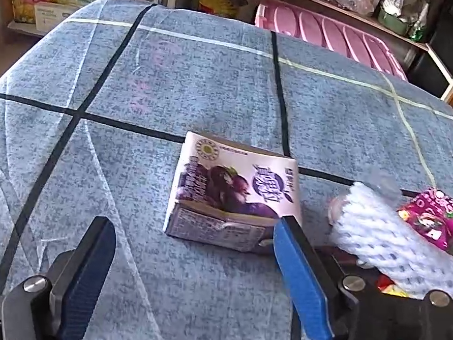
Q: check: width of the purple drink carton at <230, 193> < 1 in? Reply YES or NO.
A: NO.
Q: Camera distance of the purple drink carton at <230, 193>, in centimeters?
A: 17 cm, roughly.
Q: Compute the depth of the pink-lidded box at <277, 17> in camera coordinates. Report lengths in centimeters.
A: The depth is 95 cm.
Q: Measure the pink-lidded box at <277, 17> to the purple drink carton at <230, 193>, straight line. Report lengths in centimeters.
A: Around 93 cm.
